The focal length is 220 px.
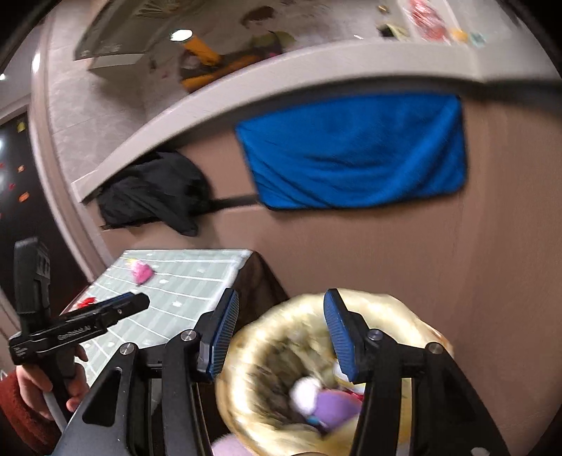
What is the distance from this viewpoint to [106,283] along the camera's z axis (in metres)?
0.515

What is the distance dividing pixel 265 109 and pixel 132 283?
1.707ft

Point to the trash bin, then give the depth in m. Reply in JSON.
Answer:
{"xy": [397, 308], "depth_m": 0.233}

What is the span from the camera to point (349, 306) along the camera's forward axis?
10.52 inches

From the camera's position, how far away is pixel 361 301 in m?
0.263

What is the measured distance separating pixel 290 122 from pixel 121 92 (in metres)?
1.261

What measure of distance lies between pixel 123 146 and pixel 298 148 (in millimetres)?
439

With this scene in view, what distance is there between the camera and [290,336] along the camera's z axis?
0.271 meters

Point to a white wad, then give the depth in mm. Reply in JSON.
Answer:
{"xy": [304, 393], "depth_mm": 260}

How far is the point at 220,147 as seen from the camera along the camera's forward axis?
355 millimetres

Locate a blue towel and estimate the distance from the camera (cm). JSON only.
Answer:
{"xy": [354, 154], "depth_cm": 28.0}

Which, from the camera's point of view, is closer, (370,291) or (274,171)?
(274,171)

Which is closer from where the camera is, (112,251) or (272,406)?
(272,406)

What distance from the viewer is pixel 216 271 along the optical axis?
16.55 inches

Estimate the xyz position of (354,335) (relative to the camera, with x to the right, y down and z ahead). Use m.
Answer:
(0.031, 0.041, 0.080)

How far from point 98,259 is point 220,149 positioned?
932mm

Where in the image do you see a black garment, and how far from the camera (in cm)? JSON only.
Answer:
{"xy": [154, 189], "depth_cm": 43.9}

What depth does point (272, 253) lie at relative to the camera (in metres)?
0.449

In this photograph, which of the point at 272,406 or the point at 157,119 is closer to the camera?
the point at 272,406

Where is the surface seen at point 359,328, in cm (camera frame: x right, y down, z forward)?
(3.5, 4.0, 8.4)

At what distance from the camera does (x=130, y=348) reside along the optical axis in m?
0.064
